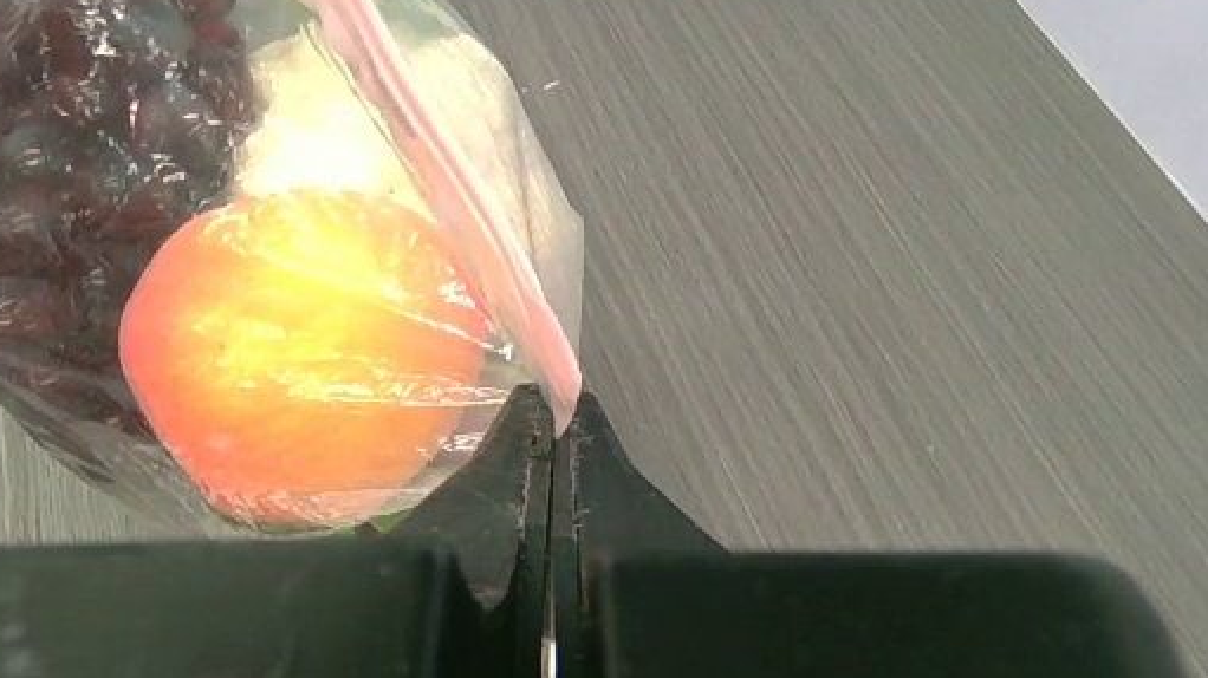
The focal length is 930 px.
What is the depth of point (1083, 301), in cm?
52.1
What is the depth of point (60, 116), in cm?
20.8
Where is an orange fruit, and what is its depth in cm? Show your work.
Position in the image: (303, 331)
Edge pixels: (159, 435), (457, 272)
Apparent size = √((457 - 159)² + (435 - 272)²) = 340 px
Physical size ≈ 6.8 cm
Distance from the camera = focal length · physical size / apparent size = 930 · 6.8 / 340 = 18.6 cm
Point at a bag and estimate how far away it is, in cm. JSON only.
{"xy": [247, 225], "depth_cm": 18.5}
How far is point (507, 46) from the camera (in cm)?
56.8
